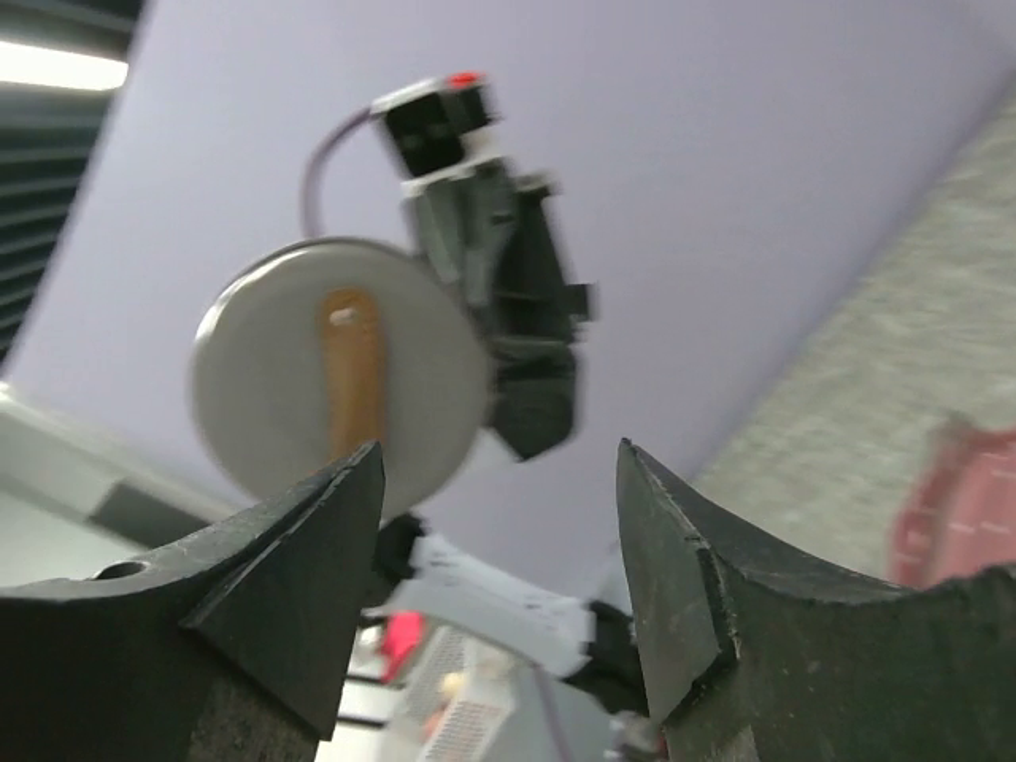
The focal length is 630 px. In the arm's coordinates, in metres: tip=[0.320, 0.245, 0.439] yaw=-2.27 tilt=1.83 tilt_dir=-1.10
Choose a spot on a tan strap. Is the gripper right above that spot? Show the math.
Tan strap: pixel (346, 318)
Where the gripper would land: right of the picture
Gap right in the picture ≈ -0.020 m
Gap up in the picture ≈ 0.070 m
Picture right, in the arm's axes = (cos(yaw), sin(yaw)) = (cos(-2.27), sin(-2.27)) = (-0.644, -0.765)
Picture up, in the arm's axes = (-sin(yaw), cos(yaw)) = (0.765, -0.644)
Move = gap right × picture right + gap up × picture up = -0.020 × (-0.644, -0.765) + 0.070 × (0.765, -0.644) = (0.066, -0.030) m
Target = tip + move = (0.320, 0.245) + (0.066, -0.030) = (0.386, 0.215) m
Length of the move = √(0.066² + (-0.030)²) = 0.072 m
Lined up (within 0.02 m)? 0.072 ≥ 0.02, so no
